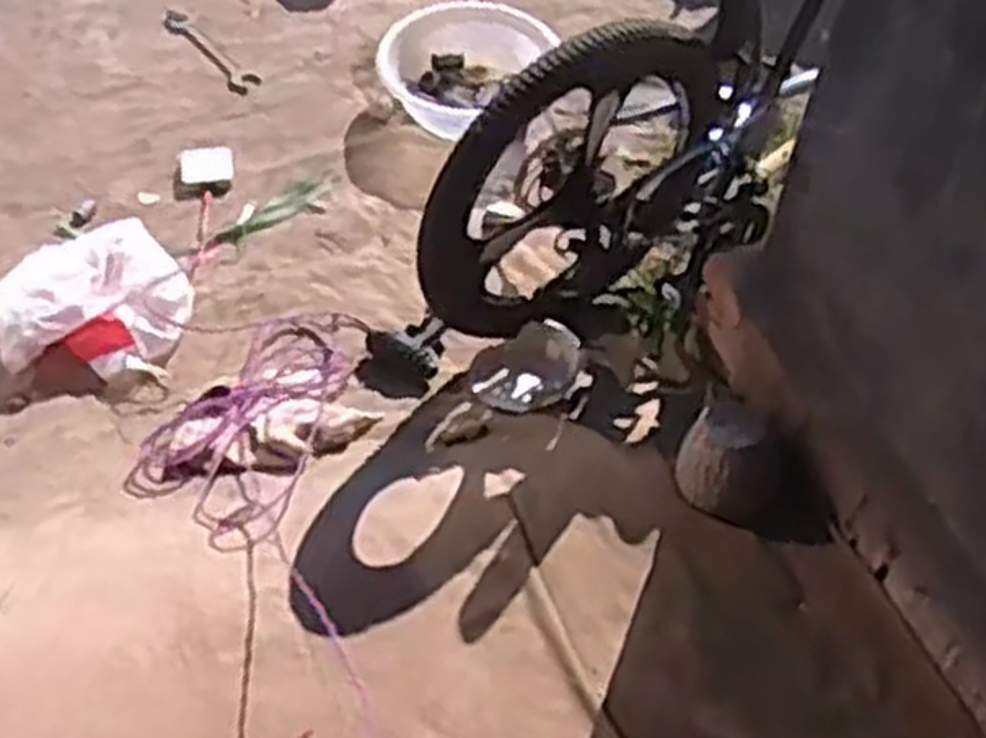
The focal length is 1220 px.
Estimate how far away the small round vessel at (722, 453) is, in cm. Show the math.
Edges: (752, 407), (704, 513)
True size ≈ 14.9 cm
Size in the image = √((752 - 704)² + (513 - 407)²) = 116 px
Depth = focal length × true size / size in the image = 1220 × 14.9 / 116 = 156.7 cm
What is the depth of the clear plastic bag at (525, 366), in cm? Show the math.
Edges: (470, 367), (581, 367)
True size ≈ 17.0 cm
Size in the image = 581 - 470 = 111 px
Depth = focal length × true size / size in the image = 1220 × 17.0 / 111 = 186.8 cm
